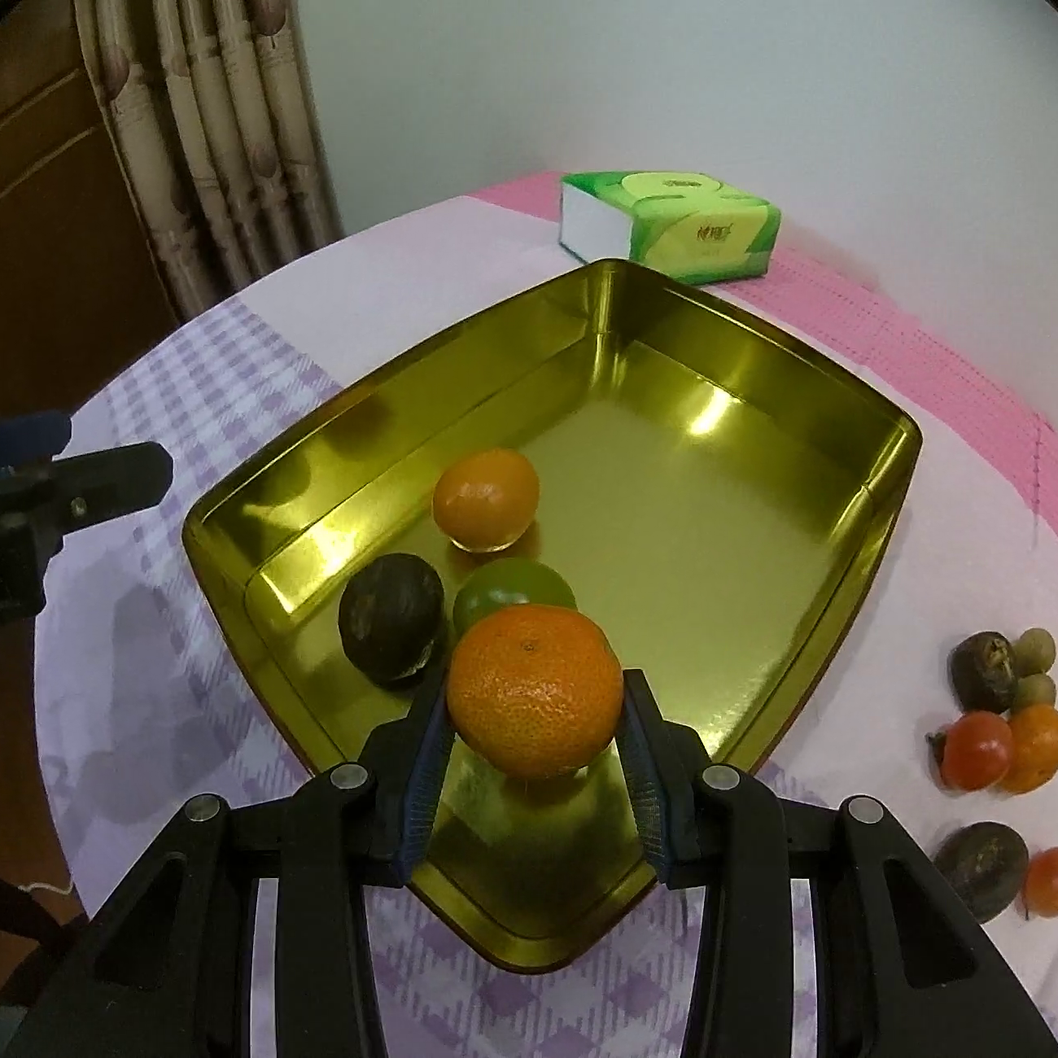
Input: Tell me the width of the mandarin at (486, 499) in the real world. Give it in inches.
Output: 1.5 inches.
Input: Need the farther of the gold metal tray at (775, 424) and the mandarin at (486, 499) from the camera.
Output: The gold metal tray.
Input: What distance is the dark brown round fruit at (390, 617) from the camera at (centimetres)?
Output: 13.6 centimetres.
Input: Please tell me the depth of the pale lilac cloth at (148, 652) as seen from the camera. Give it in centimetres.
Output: 17.4 centimetres.
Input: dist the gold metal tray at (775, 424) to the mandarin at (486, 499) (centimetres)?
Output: 14.2 centimetres.
